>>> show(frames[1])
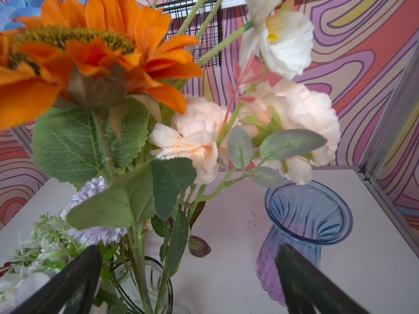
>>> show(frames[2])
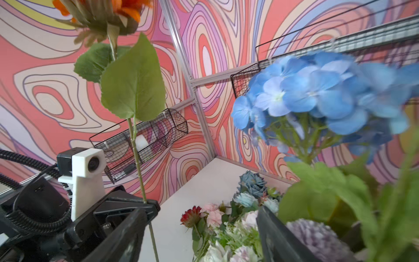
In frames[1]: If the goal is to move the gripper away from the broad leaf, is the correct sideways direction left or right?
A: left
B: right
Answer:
A
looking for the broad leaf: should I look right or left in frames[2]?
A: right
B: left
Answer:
B
